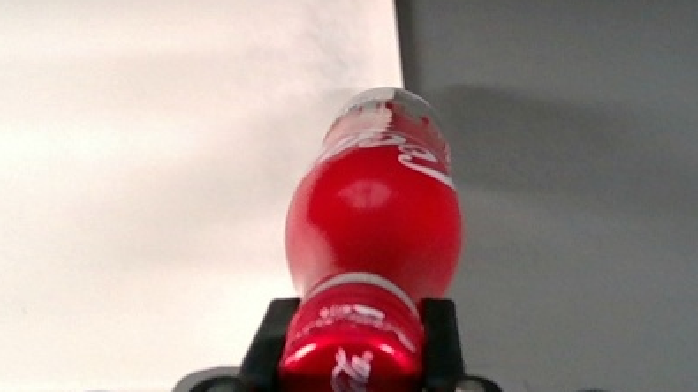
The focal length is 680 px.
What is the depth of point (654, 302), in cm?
35.6
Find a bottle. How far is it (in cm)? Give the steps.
Position in the image: (373, 223)
Edges: (290, 269), (451, 276)
Apparent size = √((451 - 290)² + (276 - 269)²) = 161 px
Physical size ≈ 4.0 cm
Depth = focal length · physical size / apparent size = 680 · 4.0 / 161 = 16.9 cm
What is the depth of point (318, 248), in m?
0.158
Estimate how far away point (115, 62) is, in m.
0.360
